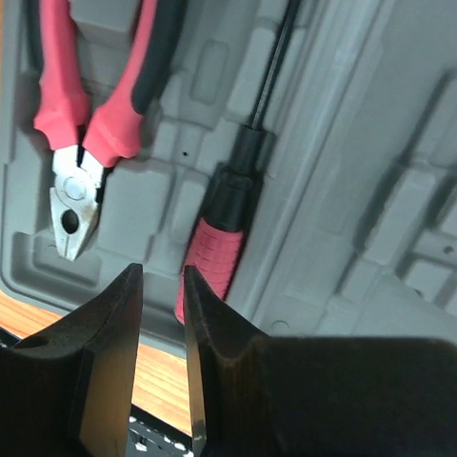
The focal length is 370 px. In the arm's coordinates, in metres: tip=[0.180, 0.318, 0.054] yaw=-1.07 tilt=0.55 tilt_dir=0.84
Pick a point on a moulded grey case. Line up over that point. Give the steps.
Moulded grey case: at (366, 245)
Spot straight below the gripper: (175, 250)
Offset right in the image ~ 0.080 m
Offset up in the image ~ 0.010 m
Image right, in the arm's axes = (cos(yaw), sin(yaw)) = (cos(-1.07), sin(-1.07)) = (0.480, -0.877)
Image up, in the arm's axes = (-sin(yaw), cos(yaw)) = (0.877, 0.480)
Move = offset right * image right + offset up * image up = 0.080 * (0.480, -0.877) + 0.010 * (0.877, 0.480) = (0.047, -0.065) m
Target = tip + move = (0.180, 0.318) + (0.047, -0.065) = (0.227, 0.253) m
Distance to move = sqrt(0.047**2 + (-0.065)**2) = 0.080 m
Already lined up (within 0.02 m)? 0.080 >= 0.02, so no
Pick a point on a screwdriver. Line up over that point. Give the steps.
Screwdriver: at (217, 240)
Spot straight below the gripper: (175, 250)
Offset right in the image ~ 0.021 m
Offset up in the image ~ 0.010 m
Image right, in the arm's axes = (cos(yaw), sin(yaw)) = (cos(-1.07), sin(-1.07)) = (0.480, -0.877)
Image up, in the arm's axes = (-sin(yaw), cos(yaw)) = (0.877, 0.480)
Move = offset right * image right + offset up * image up = 0.021 * (0.480, -0.877) + 0.010 * (0.877, 0.480) = (0.019, -0.014) m
Target = tip + move = (0.180, 0.318) + (0.019, -0.014) = (0.199, 0.304) m
Distance to move = sqrt(0.019**2 + (-0.014)**2) = 0.024 m
Already lined up (within 0.02 m)? 0.024 >= 0.02, so no
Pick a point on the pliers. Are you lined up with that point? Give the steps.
Pliers: at (109, 140)
Spot straight below the gripper: (175, 250)
Offset right in the image ~ -0.025 m
Offset up in the image ~ 0.051 m
Image right, in the arm's axes = (cos(yaw), sin(yaw)) = (cos(-1.07), sin(-1.07)) = (0.480, -0.877)
Image up, in the arm's axes = (-sin(yaw), cos(yaw)) = (0.877, 0.480)
Move = offset right * image right + offset up * image up = -0.025 * (0.480, -0.877) + 0.051 * (0.877, 0.480) = (0.033, 0.046) m
Target = tip + move = (0.180, 0.318) + (0.033, 0.046) = (0.213, 0.364) m
Distance to move = sqrt(0.033**2 + 0.046**2) = 0.057 m
Lined up (within 0.02 m)? 0.057 >= 0.02, so no
